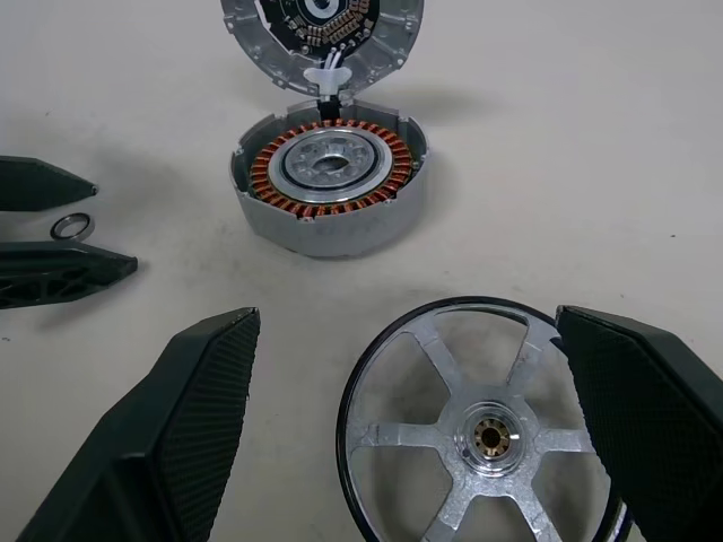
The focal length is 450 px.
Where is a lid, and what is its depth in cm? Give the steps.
Position in the image: (289, 36)
Edge pixels: (243, 49), (410, 49)
Apparent size = 410 - 243 = 167 px
Actual size ~ 8.3 cm
Depth = focal length * actual size / apparent size = 450 * 8.3 / 167 = 22.4 cm
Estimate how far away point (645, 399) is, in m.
0.072
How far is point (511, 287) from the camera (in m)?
0.187
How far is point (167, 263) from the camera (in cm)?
21.1
